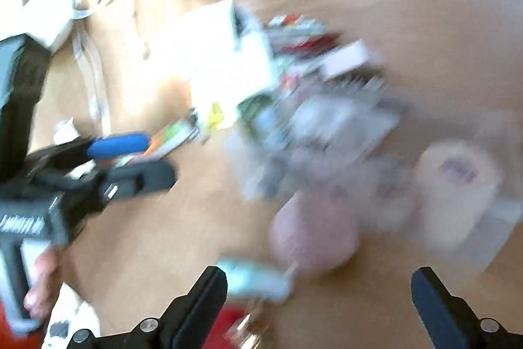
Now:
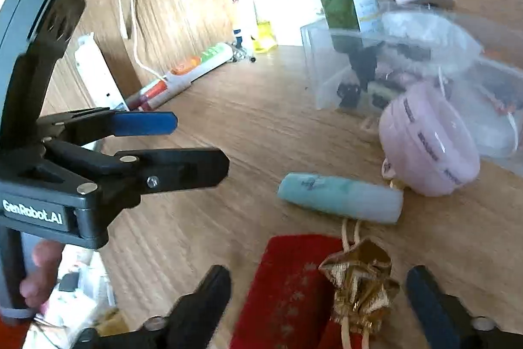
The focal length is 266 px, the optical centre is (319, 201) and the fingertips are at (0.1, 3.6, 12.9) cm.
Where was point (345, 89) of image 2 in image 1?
[267, 181]
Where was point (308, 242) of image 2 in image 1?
[225, 314]
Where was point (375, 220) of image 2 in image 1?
[269, 300]
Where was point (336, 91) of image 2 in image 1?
[258, 184]
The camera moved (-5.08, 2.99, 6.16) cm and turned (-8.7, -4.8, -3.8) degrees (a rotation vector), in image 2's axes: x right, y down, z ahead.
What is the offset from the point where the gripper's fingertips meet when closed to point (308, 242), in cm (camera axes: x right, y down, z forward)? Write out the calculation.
In image 1: (225, 314)
Lens distortion: too large to triangulate
Depth ≈ 12.4 cm
Right of the camera = (x − centre x) × depth ÷ focal length = (308 − 319) × 12.4 ÷ 266 = -0.5 cm
Down from the camera = (y − centre y) × depth ÷ focal length = (242 − 201) × 12.4 ÷ 266 = 1.9 cm
From the fingertips = (right, down, depth) − fingertips = (-0.5, 1.9, 12.4) − (0.1, 3.6, 12.9) = (-0.6, -1.7, -0.5) cm
Would the fingertips close on that exact spot? maybe
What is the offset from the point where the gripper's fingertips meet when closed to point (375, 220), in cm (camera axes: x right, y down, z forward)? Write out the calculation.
In image 1: (269, 300)
Lens distortion: small
Without the rotation = (269, 300) rotated by (8.7, 4.8, 3.8) degrees = (289, 253)
Disparity in x = 289 − 375 = -86 px
Pixels from centre = 289 − 319 = -30 px
Depth = (focal length × move right − pixels from centre × move ahead) ÷ disparity = (266 × (-5.08) − (-30) × 6.16) ÷ (-86) = (-1351.28 − (-184.8)) ÷ (-86) = -1166.48 ÷ (-86) = 13.6 cm
Right of the camera = (x − centre x) × depth ÷ focal length = (375 − 319) × 13.6 ÷ 266 = 2.9 cm
Down from the camera = (y − centre y) × depth ÷ focal length = (220 − 201) × 13.6 ÷ 266 = 1.0 cm
From the fingertips = (right, down, depth) − fingertips = (2.9, 1.0, 13.6) − (0.1, 3.6, 12.9) = (2.8, -2.6, 0.7) cm
Would the fingertips close on that exact spot? no
